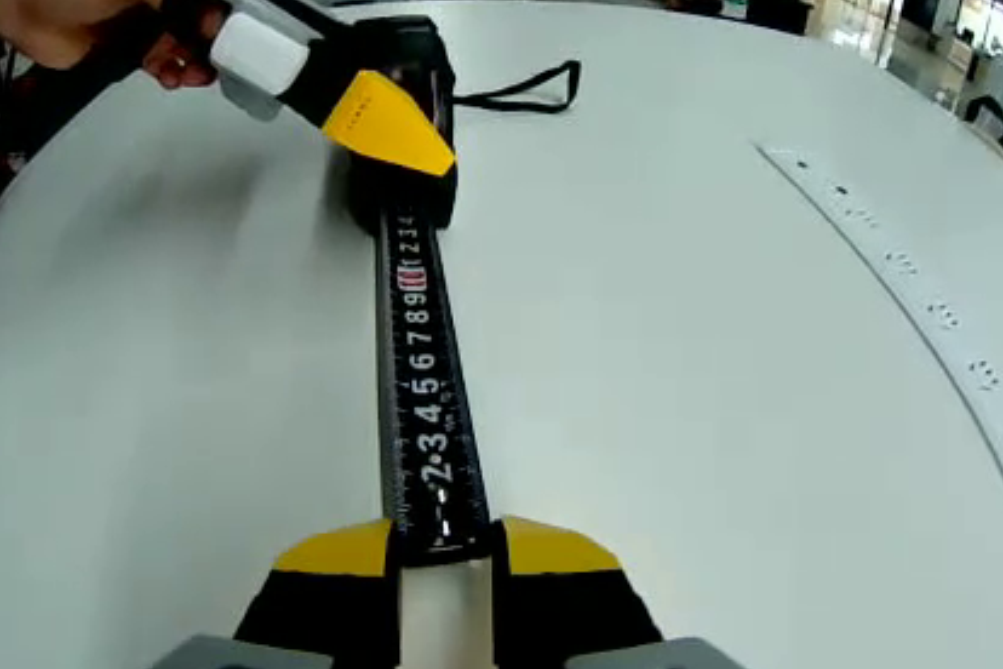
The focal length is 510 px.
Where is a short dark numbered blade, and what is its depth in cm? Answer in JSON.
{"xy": [434, 493], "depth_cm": 11.9}
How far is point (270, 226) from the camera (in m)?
0.23
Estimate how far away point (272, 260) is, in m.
0.21
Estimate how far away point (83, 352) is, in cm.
17.2
